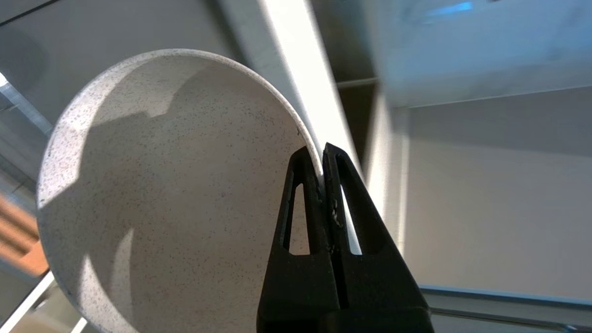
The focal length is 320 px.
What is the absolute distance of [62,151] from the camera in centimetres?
14.8

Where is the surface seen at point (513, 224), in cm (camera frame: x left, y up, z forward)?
(-42.8, -11.5, 62.5)

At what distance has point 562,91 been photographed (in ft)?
2.666

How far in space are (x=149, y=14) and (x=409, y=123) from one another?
759 millimetres

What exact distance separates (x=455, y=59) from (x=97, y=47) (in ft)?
2.766

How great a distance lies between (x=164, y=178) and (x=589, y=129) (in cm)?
90.8

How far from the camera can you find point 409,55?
89.0cm

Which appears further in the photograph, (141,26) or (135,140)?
(141,26)

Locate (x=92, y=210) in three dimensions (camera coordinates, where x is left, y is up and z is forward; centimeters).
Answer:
(10.3, -2.2, 15.9)

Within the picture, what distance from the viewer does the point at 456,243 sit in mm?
639

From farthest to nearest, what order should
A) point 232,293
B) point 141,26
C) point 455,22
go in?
point 455,22
point 141,26
point 232,293

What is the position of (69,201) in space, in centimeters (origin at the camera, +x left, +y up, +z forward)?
(10.9, -1.7, 15.1)

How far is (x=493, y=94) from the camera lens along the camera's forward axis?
90.7 cm

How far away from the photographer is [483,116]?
2.774 ft

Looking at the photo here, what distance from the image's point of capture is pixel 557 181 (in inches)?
25.77

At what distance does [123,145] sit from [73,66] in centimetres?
33.8

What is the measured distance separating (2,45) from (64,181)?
408 mm

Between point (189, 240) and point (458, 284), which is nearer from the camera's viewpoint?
point (189, 240)

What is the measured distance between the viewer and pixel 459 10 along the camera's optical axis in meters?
0.784

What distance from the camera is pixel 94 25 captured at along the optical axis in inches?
14.12

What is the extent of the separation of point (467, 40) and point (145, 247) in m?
0.921

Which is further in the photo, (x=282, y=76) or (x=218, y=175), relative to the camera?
(x=282, y=76)

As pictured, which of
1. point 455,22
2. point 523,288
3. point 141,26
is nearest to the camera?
point 141,26
